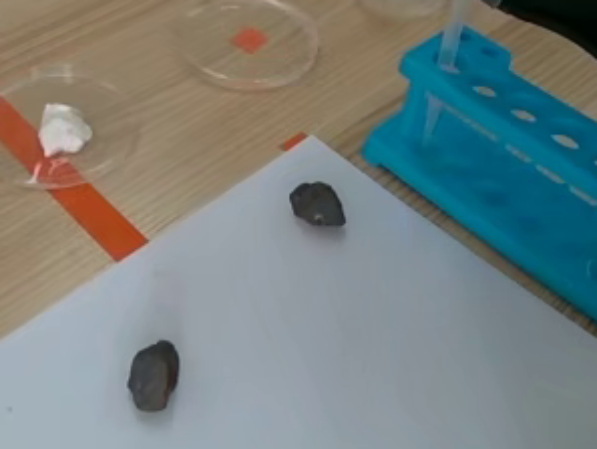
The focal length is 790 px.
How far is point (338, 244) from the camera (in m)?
0.39
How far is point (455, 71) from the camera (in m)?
0.39
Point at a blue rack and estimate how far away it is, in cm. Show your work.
Position in the image: (523, 190)
Opposite edges: (490, 244), (584, 116)
Size in the image = √((584 - 490)² + (244 - 116)²) = 159 px
Real size ≈ 7.5 cm
Distance from the camera = focal length · real size / size in the image = 790 · 7.5 / 159 = 37.3 cm
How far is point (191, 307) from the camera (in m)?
0.36
